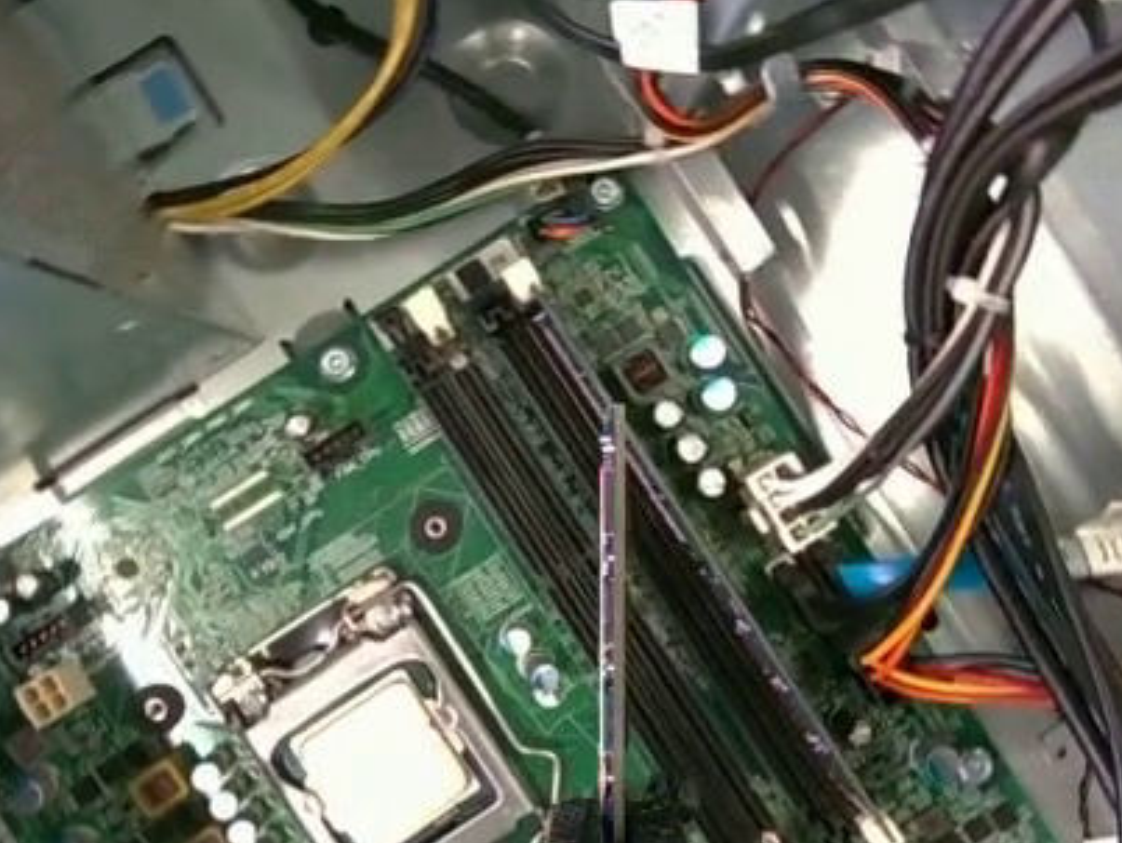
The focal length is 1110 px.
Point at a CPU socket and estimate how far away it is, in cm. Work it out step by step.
Pixel: (380, 752)
Edges: (287, 802), (472, 687)
Span in the image = √((472 - 287)² + (802 - 687)²) = 218 px
Actual span ≈ 4.8 cm
Distance from the camera = focal length × actual span / span in the image = 1110 × 4.8 / 218 = 24.4 cm
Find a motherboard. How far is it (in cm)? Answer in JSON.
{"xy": [269, 696], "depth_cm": 24.7}
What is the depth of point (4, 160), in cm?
15.3
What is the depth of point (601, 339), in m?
0.252
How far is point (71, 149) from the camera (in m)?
0.198
